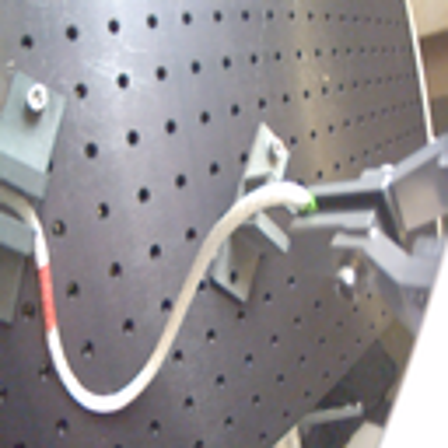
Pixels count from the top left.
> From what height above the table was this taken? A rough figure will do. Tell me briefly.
It's 19 centimeters up.
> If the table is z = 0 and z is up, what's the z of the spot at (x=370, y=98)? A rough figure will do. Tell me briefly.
It's 0 centimeters up.
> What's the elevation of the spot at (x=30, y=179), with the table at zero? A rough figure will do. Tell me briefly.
Its height is 3 centimeters.
